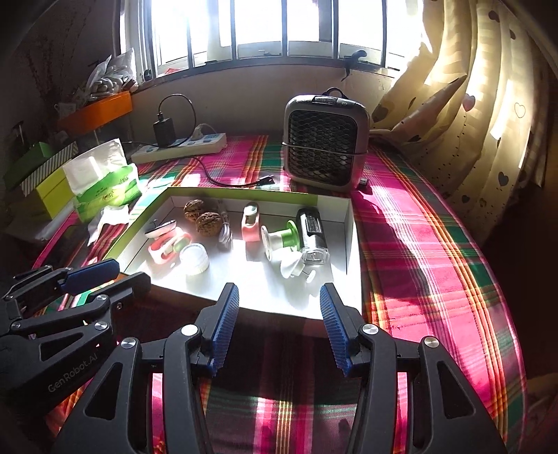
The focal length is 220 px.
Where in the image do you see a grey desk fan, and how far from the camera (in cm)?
(326,143), 25.3 cm

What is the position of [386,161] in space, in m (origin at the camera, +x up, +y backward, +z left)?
(0.159, -0.406, -0.238)

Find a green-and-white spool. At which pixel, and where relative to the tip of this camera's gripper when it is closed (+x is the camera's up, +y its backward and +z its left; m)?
[281, 239], offset (0.032, -0.070, -0.003)

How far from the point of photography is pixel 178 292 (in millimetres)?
143

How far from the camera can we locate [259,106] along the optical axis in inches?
20.23

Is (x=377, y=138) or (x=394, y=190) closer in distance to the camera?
(x=394, y=190)

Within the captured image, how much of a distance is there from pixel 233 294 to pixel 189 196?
20.0 cm

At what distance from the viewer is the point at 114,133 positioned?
0.470 metres

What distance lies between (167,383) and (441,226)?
33.9 cm

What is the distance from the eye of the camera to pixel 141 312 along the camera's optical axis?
0.166 metres

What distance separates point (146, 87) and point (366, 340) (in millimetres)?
796

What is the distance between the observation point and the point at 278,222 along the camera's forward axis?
25.0cm

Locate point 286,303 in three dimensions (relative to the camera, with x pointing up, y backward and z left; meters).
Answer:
(-0.058, -0.175, -0.008)

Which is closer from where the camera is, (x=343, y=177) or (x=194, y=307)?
(x=194, y=307)

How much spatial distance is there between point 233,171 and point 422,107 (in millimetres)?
444

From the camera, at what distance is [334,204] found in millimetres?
234

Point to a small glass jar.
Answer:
(194,257)

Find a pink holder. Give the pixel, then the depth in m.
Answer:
(250,224), 0.226 m

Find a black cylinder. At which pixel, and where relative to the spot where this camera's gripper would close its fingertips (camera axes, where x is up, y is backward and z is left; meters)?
[311, 231], offset (0.040, -0.077, -0.032)

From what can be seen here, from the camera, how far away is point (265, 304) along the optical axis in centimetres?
17.5

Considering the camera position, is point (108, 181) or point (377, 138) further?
point (377, 138)

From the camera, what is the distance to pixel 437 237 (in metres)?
0.227
